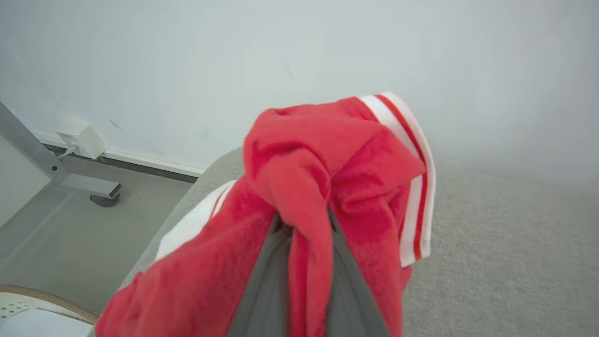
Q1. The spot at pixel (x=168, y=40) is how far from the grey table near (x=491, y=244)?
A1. roughly 51.3 centimeters

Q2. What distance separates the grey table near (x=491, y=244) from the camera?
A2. Maybe 15.7 centimeters.

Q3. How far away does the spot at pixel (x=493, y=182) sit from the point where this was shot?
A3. The camera is 20.4 centimeters from the spot at pixel (x=493, y=182).

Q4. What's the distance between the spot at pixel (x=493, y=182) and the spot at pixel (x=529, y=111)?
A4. It's about 16.4 centimeters.

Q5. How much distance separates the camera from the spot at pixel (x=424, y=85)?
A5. It's 30.4 centimeters away.

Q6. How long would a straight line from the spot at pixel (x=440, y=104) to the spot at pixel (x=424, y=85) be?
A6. Just about 3.8 centimeters.

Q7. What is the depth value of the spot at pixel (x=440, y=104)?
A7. Depth: 31.4 centimeters.

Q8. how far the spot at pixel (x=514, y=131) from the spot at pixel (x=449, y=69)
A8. The distance is about 13.4 centimeters.

